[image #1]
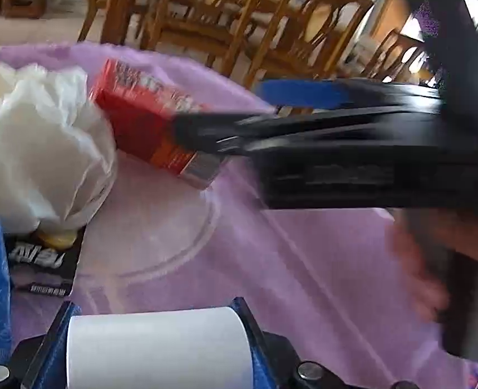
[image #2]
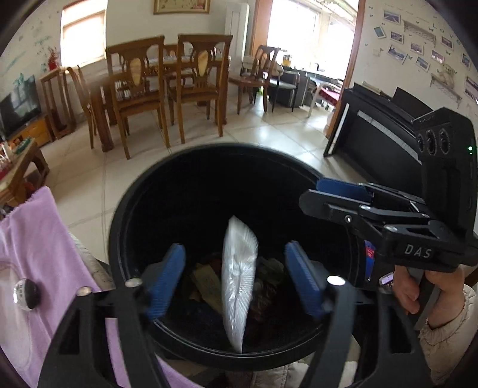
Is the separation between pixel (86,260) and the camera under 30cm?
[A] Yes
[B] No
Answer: A
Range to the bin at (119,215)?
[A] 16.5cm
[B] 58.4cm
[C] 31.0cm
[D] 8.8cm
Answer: A
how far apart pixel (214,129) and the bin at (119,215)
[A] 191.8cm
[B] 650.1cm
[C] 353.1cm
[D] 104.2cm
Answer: A
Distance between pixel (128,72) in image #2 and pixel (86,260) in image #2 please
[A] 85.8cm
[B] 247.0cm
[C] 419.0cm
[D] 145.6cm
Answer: D
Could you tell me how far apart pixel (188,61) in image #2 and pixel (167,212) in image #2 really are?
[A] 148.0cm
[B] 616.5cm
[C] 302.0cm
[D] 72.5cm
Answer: A
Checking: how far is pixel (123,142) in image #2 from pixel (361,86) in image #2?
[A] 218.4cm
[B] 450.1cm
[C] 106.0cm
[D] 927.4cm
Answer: A
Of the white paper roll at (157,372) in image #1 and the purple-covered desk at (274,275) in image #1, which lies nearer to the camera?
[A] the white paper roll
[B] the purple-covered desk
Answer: A
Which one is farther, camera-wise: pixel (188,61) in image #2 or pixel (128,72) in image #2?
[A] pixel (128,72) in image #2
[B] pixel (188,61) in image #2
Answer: B
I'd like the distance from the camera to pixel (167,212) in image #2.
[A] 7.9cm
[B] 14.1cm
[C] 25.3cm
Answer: C
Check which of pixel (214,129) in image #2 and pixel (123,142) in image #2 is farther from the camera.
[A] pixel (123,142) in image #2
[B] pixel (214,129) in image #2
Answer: B
